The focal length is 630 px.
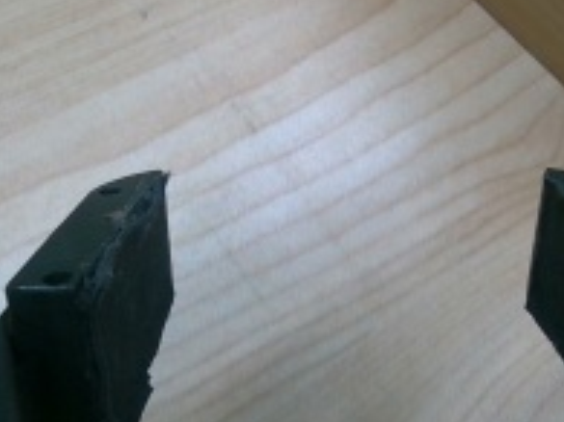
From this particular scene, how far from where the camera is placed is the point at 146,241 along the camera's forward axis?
0.301ft

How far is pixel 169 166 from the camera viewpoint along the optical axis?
148 mm

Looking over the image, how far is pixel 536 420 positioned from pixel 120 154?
0.108 metres

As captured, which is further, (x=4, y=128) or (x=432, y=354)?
(x=4, y=128)

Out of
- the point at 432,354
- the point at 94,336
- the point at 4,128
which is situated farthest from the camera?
the point at 4,128

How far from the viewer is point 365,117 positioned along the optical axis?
15.6 centimetres

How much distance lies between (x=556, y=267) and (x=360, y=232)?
0.064m

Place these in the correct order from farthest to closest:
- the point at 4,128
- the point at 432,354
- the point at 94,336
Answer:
the point at 4,128
the point at 432,354
the point at 94,336

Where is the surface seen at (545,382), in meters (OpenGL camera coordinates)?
(0.055, -0.036, -0.126)

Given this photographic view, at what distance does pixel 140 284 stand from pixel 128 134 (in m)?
0.071

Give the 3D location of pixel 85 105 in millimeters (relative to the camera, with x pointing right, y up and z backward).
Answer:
(-48, 26, -156)

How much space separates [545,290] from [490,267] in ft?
0.182

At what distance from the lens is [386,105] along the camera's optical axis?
158 mm

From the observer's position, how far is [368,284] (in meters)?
0.136

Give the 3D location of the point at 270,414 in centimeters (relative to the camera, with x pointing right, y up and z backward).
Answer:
(-0.2, -4.0, -12.3)

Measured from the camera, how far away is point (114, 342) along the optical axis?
0.261ft

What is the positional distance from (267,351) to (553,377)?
6.0cm

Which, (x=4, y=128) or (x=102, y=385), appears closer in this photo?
(x=102, y=385)

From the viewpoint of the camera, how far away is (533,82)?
163 mm

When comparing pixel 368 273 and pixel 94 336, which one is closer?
pixel 94 336

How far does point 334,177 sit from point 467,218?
0.106 feet

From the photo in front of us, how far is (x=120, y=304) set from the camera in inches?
3.21

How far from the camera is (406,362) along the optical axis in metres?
0.128
